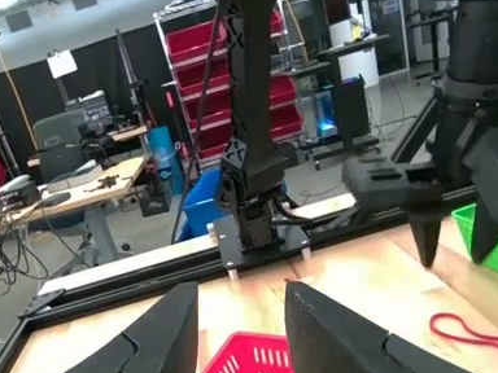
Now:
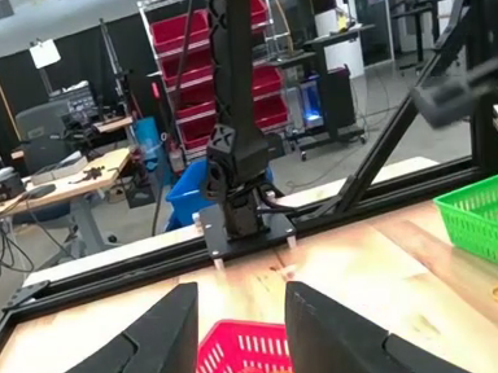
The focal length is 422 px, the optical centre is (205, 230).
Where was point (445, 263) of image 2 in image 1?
[463, 278]
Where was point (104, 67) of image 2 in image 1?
[119, 77]
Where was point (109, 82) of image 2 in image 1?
[124, 91]
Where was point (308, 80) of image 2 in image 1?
[322, 90]
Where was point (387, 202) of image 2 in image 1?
[403, 215]
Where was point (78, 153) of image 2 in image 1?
[93, 162]
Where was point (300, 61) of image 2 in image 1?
[314, 71]
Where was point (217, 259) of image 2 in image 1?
[231, 270]
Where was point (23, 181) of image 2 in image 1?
[39, 189]
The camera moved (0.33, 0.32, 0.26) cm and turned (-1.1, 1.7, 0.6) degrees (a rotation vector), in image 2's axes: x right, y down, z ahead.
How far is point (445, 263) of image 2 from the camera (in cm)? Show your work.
In image 1: (463, 278)
Lens distortion: small
Without the rotation = (463, 278) rotated by (1.1, -1.7, -0.6) degrees = (446, 266)
Parallax in y = 266 - 263 = 3 px, too small to triangulate
Depth ≈ 44.9 cm
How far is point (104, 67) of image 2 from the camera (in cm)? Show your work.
In image 1: (119, 77)
Lens distortion: small
Without the rotation = (119, 77) rotated by (1.1, -1.7, -0.6) degrees = (104, 68)
Parallax in y = 68 - 67 = 1 px, too small to triangulate
Depth ≈ 371.9 cm
